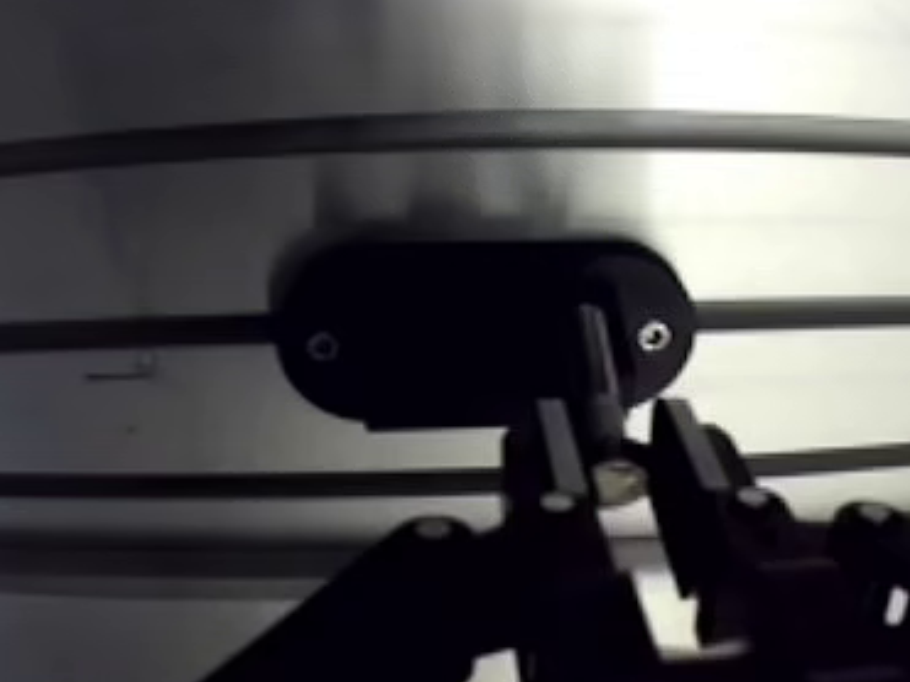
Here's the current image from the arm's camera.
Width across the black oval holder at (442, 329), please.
about 1.8 in
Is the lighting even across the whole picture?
No, the right side is much brighter than the dim left side.
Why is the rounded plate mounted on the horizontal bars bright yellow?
The rounded plate is not yellow; it is black.
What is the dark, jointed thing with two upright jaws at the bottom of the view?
A robot gripper
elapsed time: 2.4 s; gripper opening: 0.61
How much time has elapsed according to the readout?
The elapsed time is 2.4 s.
